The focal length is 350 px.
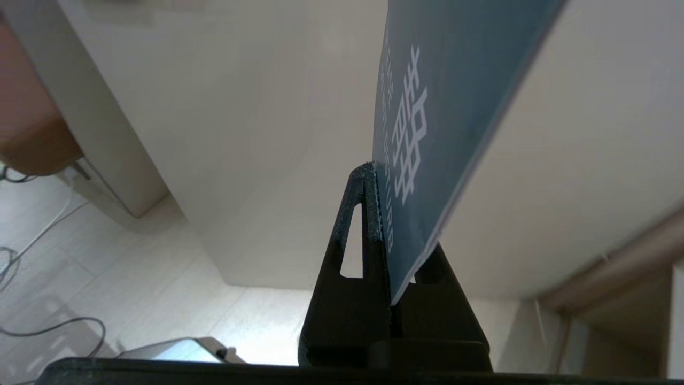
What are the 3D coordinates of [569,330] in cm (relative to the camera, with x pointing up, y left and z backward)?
(-34.7, -57.8, -87.6)

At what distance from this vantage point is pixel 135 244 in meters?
1.092

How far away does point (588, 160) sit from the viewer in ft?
1.610

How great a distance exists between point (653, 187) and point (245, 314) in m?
0.945

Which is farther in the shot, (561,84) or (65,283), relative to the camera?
(65,283)

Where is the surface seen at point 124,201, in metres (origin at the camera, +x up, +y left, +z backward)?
(-0.022, 0.685, -1.066)

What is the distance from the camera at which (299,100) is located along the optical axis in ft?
1.424

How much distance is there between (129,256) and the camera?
106.9 centimetres

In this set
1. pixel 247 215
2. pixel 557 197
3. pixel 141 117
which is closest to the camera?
pixel 141 117

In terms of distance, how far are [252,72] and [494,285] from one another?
0.795 meters

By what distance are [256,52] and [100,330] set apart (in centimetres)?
97.0

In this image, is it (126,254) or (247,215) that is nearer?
(247,215)

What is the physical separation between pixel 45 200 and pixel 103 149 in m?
0.477

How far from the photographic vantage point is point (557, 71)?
14.90 inches

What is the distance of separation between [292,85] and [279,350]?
75.4 centimetres

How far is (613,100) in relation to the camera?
1.325 ft

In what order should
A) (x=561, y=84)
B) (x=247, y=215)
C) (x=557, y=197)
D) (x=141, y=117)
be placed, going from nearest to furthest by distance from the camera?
(x=561, y=84) → (x=141, y=117) → (x=557, y=197) → (x=247, y=215)

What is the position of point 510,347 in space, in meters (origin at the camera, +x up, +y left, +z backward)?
(-0.409, -0.446, -0.918)

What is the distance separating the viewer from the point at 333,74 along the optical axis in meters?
0.400

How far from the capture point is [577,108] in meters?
0.416

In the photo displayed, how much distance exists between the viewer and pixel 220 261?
86.3 centimetres

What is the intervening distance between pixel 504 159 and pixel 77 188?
137.3 centimetres

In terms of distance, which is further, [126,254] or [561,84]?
[126,254]
